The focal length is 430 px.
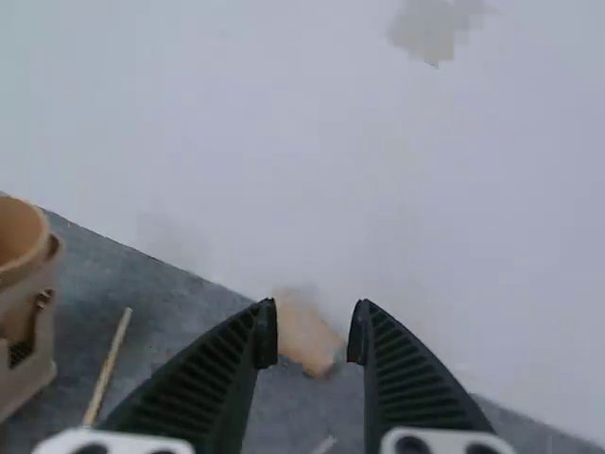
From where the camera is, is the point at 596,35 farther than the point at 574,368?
No

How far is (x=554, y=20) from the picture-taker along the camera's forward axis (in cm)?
31.5

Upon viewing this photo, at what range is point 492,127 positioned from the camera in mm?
369

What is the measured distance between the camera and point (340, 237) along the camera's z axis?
46.6 centimetres

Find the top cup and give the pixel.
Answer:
(20, 246)

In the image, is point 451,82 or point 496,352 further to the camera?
point 496,352

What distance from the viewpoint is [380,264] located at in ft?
1.55

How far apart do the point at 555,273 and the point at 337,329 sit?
24.9cm

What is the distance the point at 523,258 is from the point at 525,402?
22.4 cm

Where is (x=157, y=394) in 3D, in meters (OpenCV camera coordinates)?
(-0.028, 0.034, 0.085)

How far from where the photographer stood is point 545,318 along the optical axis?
463 mm

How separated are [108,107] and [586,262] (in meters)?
0.50

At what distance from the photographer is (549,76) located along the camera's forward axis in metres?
0.34

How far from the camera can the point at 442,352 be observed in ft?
1.70

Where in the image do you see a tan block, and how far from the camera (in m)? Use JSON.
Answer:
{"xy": [307, 336], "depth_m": 0.465}

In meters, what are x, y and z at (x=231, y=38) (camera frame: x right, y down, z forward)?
(-0.060, -0.163, 0.379)

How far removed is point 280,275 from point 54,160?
0.28m

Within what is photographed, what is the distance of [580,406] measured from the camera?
20.48 inches
